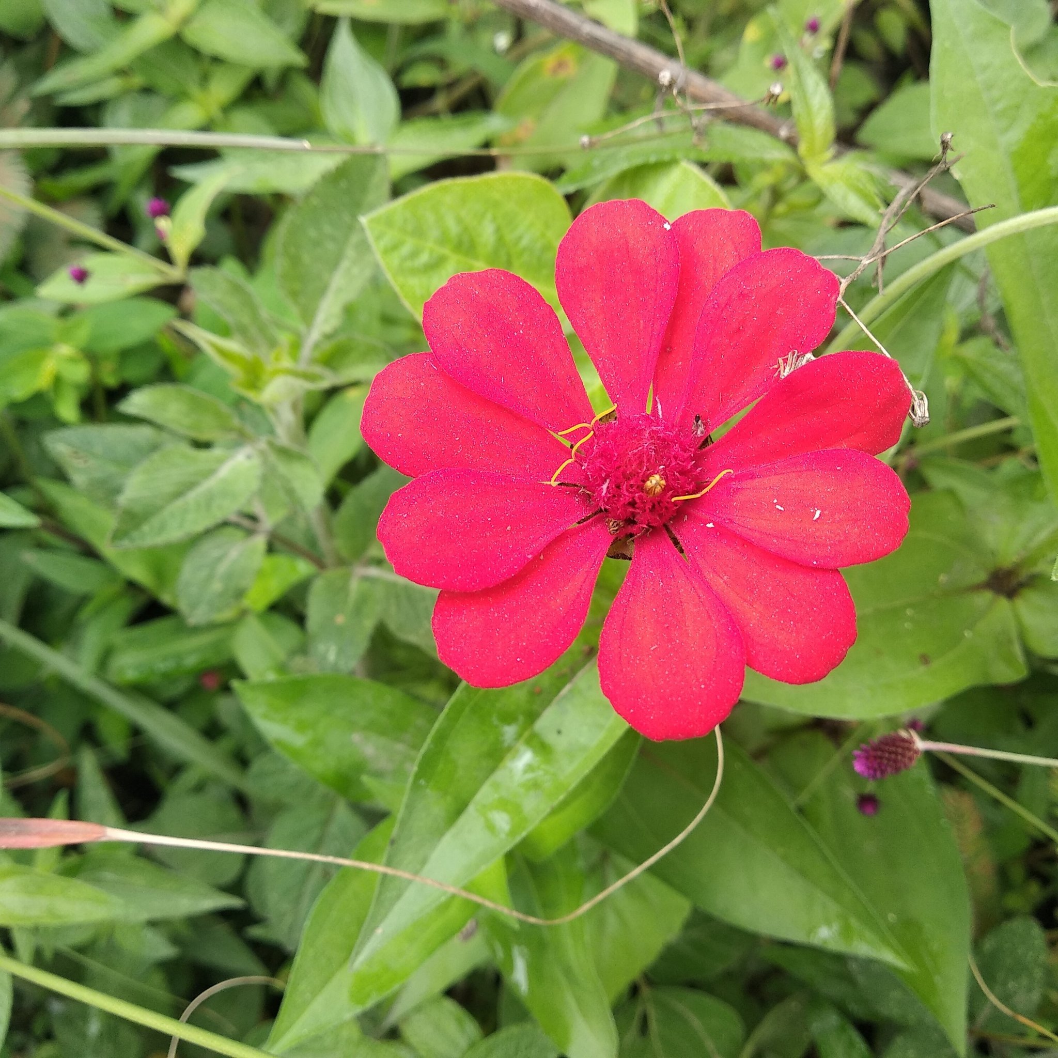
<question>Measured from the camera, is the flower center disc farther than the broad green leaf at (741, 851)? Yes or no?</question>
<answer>No</answer>
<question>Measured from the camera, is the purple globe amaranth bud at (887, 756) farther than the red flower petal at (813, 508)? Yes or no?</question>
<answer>Yes</answer>
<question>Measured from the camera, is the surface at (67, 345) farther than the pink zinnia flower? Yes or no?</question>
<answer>Yes</answer>
